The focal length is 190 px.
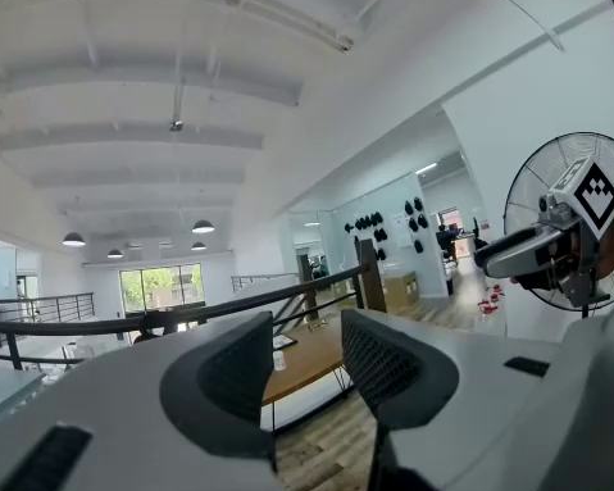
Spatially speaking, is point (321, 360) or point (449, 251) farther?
point (449, 251)

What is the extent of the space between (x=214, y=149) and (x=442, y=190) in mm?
7165

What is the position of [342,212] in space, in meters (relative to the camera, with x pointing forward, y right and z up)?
(4.910, 0.932, 0.853)

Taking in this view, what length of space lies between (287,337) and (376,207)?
359.4 cm

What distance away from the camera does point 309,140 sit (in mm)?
2461

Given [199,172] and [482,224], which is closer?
[482,224]

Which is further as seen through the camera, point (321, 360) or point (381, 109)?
point (381, 109)

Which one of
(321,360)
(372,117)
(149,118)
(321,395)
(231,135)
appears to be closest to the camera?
(321,360)

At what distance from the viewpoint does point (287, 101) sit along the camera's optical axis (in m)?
2.445

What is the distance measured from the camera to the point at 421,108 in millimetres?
1213

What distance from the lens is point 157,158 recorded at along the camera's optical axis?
320.3 cm

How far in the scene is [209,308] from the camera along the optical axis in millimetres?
1178

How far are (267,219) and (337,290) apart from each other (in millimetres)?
2384

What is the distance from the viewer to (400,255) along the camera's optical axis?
12.385 feet

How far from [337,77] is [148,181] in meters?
4.499

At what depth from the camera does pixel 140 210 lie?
14.390 ft

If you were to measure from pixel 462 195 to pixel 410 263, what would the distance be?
4.096m

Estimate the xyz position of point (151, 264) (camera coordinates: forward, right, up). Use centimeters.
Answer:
(502.3, -469.9, -71.6)

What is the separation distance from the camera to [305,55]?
1.808 meters

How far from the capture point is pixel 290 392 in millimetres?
698

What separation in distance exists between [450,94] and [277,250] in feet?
12.952

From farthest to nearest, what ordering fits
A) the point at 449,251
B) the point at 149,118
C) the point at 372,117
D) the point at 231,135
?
the point at 449,251, the point at 231,135, the point at 149,118, the point at 372,117

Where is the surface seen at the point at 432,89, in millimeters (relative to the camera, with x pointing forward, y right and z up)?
(1079, 1015, 1204)
